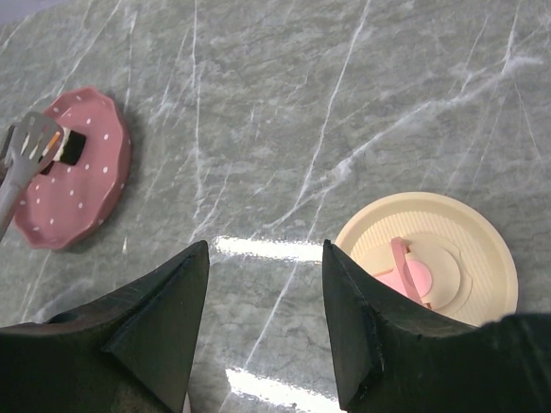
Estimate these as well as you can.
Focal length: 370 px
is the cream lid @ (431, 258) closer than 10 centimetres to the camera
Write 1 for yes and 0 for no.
0
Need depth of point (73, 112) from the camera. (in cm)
46.1
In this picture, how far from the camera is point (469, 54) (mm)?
269
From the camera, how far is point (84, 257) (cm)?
41.0
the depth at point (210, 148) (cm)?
36.1
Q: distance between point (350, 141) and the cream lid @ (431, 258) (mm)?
113
